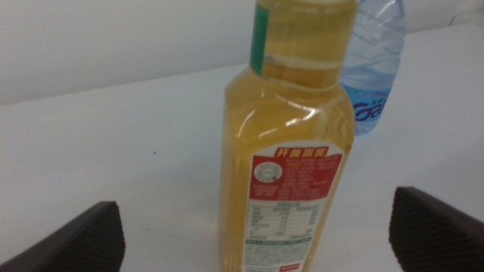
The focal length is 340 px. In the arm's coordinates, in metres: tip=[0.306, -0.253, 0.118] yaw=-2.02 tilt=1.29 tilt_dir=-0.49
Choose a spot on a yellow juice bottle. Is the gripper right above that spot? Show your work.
Yellow juice bottle: pixel (287, 158)
Spot straight below the gripper: below the picture
Offset right in the picture ≈ 0.016 m
Offset up in the picture ≈ 0.038 m
Picture right, in the arm's axes = (cos(yaw), sin(yaw)) = (cos(-2.02), sin(-2.02)) = (-0.434, -0.901)
Picture up, in the arm's axes = (-sin(yaw), cos(yaw)) = (0.901, -0.434)
Move = offset right · picture right + offset up · picture up = 0.016 · (-0.434, -0.901) + 0.038 · (0.901, -0.434) = (0.027, -0.031) m
New position = tip + move = (0.306, -0.253) + (0.027, -0.031) = (0.333, -0.284) m
Distance to move = √(0.027² + (-0.031)²) = 0.041 m
Lined up (within 0.02 m)? 0.041 ≥ 0.02, so no
